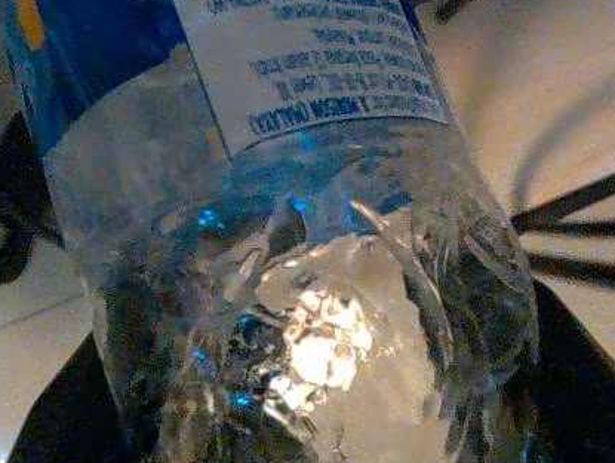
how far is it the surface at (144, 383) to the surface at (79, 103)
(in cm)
3.3 centimetres
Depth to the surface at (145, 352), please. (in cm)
The camera is 6.6 centimetres from the surface at (145, 352).
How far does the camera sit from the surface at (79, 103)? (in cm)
Somewhere near 6.7 centimetres.
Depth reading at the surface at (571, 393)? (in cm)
Roughly 7.0 centimetres.
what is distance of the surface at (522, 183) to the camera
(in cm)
Maybe 60.1 centimetres.
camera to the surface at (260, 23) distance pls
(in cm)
Its depth is about 6.4 centimetres.
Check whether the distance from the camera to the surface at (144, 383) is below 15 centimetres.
yes
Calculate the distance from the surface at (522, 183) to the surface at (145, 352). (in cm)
Roughly 58.4 centimetres in a straight line.
